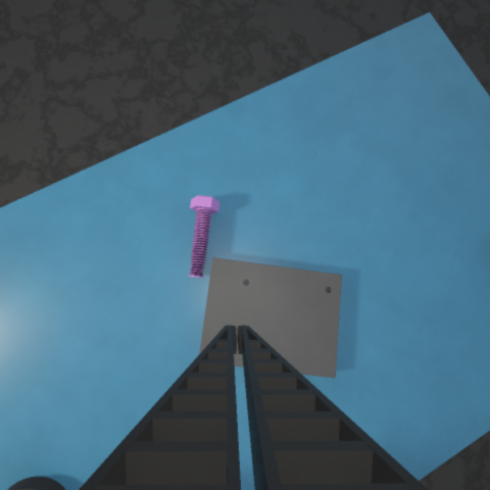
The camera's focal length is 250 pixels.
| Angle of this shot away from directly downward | 10° |
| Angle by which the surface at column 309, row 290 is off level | 0° |
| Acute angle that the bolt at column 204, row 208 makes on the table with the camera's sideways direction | 85° |
